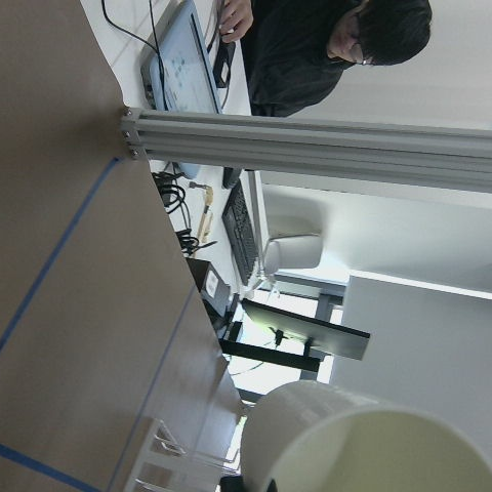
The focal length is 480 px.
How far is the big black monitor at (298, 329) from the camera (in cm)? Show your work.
Physical size ≈ 31.7 cm
Edge pixels: (247, 315), (365, 347)
Size in pixels = √((365 - 247)² + (347 - 315)²) = 122 px
Depth = focal length · physical size / size in pixels = 480 · 31.7 / 122 = 124.7 cm
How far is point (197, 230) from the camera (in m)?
1.19
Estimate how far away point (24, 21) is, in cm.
42.6
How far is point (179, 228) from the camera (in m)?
1.09
